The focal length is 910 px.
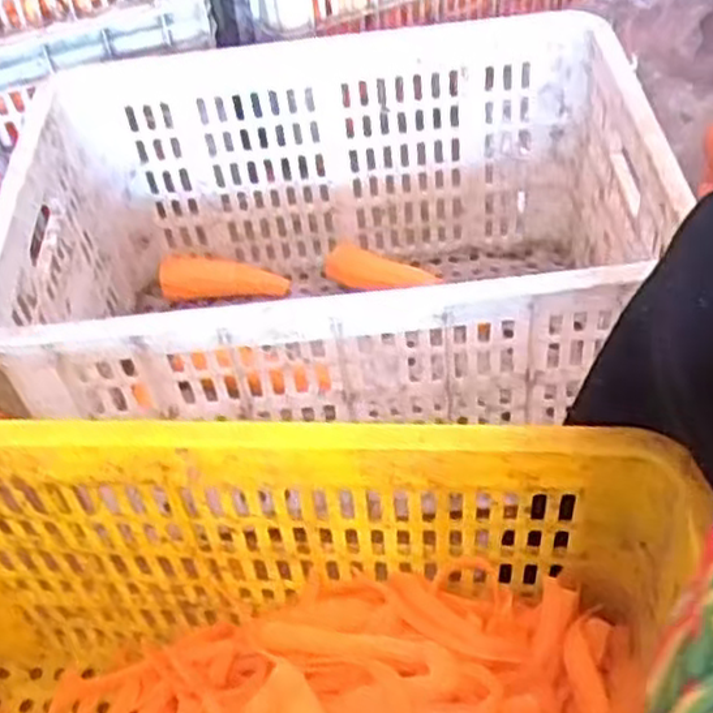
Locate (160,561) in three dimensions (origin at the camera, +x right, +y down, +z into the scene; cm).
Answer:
(-13.4, 14.0, 62.7)

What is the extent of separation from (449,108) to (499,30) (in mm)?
88

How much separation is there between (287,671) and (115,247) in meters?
0.55

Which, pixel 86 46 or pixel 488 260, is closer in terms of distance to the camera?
pixel 86 46

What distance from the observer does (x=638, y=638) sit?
58.1 cm

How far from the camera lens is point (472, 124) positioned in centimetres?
90.4

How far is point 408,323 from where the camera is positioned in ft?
2.05

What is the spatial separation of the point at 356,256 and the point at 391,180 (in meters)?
0.09

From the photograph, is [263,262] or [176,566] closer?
[176,566]

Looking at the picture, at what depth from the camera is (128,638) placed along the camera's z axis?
0.72 metres

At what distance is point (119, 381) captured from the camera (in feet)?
2.22

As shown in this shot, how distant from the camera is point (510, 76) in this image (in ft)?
2.80

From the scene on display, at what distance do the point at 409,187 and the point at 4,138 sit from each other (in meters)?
0.43

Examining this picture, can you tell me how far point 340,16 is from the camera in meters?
1.04

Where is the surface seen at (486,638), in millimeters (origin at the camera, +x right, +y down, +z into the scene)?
(79, 170, 550)

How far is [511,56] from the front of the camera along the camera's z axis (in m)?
0.84

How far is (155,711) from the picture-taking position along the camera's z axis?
663mm

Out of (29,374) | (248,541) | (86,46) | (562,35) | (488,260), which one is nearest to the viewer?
(248,541)

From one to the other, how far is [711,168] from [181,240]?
0.57 m

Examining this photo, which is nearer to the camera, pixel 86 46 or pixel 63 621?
pixel 63 621

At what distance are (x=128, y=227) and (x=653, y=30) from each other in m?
0.69

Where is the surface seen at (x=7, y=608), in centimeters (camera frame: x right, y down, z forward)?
(-26.2, 18.9, 69.0)

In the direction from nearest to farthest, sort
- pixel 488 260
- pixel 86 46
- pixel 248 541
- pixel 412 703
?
1. pixel 412 703
2. pixel 248 541
3. pixel 86 46
4. pixel 488 260
